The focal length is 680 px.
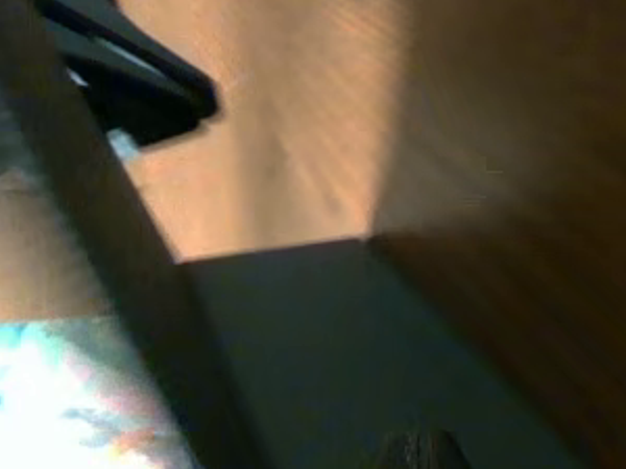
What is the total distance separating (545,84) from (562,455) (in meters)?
0.105

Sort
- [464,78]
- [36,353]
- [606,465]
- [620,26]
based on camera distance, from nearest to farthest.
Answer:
[620,26] < [606,465] < [464,78] < [36,353]

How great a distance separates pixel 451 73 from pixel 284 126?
178mm

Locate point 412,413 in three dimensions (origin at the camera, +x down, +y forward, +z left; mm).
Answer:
(52, 193, -29)

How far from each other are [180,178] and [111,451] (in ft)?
2.256

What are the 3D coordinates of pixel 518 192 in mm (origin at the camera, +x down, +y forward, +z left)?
(-12, 194, -61)

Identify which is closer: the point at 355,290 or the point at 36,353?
the point at 355,290

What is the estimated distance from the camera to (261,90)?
418 millimetres

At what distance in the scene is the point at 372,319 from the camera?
23.7 cm

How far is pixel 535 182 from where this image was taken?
0.186 metres

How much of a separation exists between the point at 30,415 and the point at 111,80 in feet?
3.465

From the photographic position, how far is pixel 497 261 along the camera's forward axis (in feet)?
0.686

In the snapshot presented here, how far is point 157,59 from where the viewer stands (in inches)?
9.39

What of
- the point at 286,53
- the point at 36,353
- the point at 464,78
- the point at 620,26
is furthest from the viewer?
the point at 36,353

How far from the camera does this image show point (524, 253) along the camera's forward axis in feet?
0.637

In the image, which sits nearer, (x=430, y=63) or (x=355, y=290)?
(x=430, y=63)

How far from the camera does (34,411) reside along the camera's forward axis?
1.162 meters

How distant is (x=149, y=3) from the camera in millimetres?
754

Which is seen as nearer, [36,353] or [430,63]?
[430,63]

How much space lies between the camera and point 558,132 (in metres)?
0.174

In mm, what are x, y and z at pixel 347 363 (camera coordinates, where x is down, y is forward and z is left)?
(40, 211, -11)

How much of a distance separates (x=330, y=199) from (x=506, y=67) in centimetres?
15.4

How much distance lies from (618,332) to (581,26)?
7.8 cm
